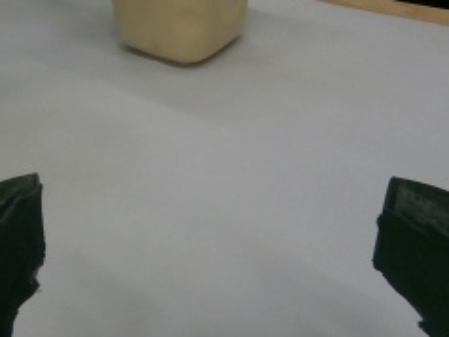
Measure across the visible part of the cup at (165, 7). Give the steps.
Actual size ≈ 9.7 cm
Edge pixels: (114, 7), (247, 7)
Size in the image = 247 - 114 = 133 px
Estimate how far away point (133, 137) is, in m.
0.238
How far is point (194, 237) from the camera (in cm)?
18.3
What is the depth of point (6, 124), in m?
0.252
